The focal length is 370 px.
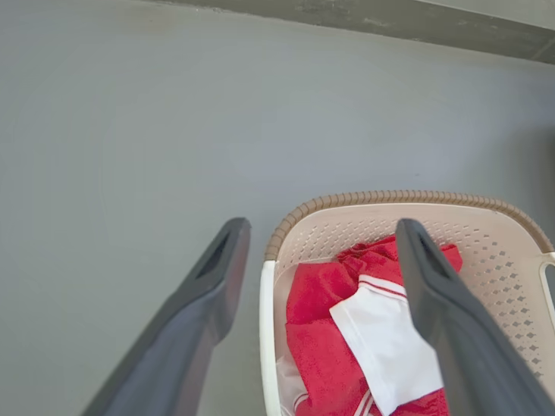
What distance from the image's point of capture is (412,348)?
1.063 ft

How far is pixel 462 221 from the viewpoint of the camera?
1.133 feet

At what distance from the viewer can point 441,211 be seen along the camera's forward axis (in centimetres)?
33.4

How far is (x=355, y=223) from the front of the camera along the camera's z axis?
343 mm

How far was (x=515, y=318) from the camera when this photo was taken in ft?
1.108

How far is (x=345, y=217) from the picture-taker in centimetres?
32.4
